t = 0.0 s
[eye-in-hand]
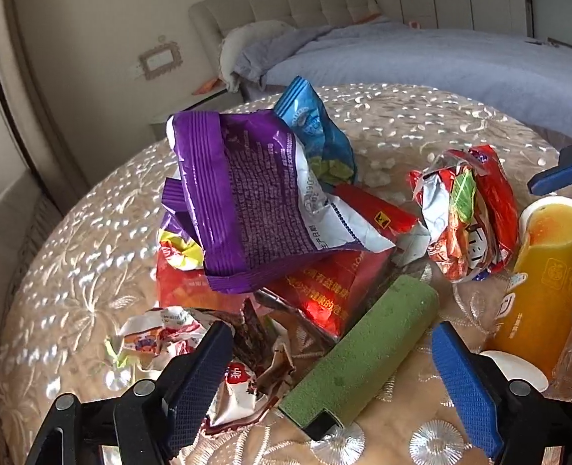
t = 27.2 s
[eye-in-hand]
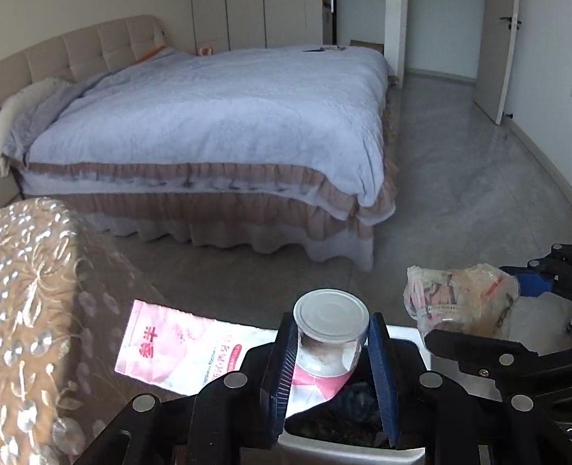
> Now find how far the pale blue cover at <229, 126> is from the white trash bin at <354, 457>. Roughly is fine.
About 72 cm apart.
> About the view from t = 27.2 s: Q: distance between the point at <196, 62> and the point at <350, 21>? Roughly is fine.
That's roughly 255 cm.
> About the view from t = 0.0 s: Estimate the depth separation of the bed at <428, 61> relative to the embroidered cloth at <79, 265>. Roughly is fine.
54 cm.
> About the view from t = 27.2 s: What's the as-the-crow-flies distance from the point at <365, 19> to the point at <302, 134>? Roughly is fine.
~365 cm
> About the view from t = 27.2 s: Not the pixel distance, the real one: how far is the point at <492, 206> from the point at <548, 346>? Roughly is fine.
Around 69 cm.
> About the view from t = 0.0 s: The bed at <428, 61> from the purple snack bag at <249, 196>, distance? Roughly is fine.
Just about 104 cm.
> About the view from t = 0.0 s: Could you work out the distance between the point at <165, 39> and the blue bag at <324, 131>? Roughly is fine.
It's about 194 cm.
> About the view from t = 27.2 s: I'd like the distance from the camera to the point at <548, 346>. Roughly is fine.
I'd say 58 cm.
